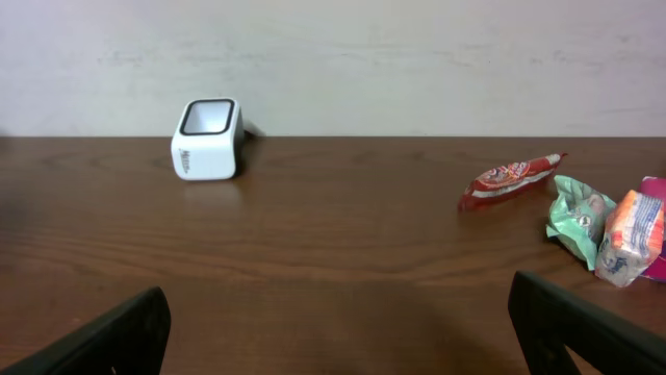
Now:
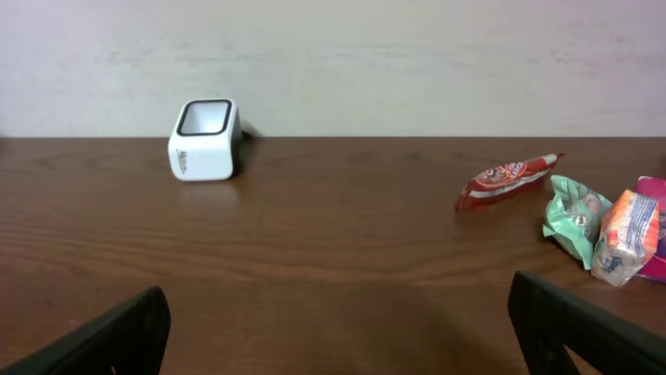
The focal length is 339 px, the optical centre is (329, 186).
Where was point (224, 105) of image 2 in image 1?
[226, 105]
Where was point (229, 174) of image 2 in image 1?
[231, 173]
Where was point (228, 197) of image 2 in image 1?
[230, 196]
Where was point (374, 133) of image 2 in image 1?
[376, 133]
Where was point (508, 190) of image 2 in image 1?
[511, 189]
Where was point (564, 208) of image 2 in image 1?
[568, 209]
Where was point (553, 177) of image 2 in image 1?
[556, 177]
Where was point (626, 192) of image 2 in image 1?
[631, 192]
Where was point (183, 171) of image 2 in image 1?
[186, 170]
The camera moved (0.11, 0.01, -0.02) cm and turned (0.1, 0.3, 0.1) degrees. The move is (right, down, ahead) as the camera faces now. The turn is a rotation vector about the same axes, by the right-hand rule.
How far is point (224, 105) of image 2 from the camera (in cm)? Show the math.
Same point in image 1: (226, 105)
Lens distortion: small
Without the rotation = (226, 105) rotated by (-0.1, -0.3, -0.1) degrees = (224, 106)
Parallax in y = 106 − 105 = 1 px, too small to triangulate
Estimated depth ≈ 51.3 cm
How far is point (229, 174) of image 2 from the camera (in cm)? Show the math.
Same point in image 1: (231, 173)
Lens distortion: small
Without the rotation = (231, 173) rotated by (-0.1, -0.3, -0.1) degrees = (229, 174)
Parallax in x = 229 − 229 = 0 px, too small to triangulate
Estimated depth ≈ 47.9 cm
